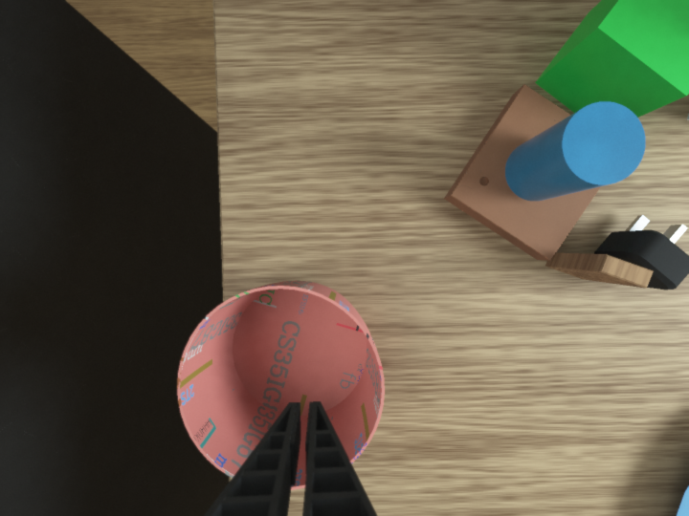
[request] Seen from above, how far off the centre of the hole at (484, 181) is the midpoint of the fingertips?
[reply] 6.3 in.
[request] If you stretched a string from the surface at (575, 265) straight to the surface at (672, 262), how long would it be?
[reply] 2.2 in.
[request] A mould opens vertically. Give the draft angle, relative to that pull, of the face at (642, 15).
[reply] 90°.
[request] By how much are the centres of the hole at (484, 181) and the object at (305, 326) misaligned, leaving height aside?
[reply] 7.1 in.
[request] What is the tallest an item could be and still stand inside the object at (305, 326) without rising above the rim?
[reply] 2.8 in.
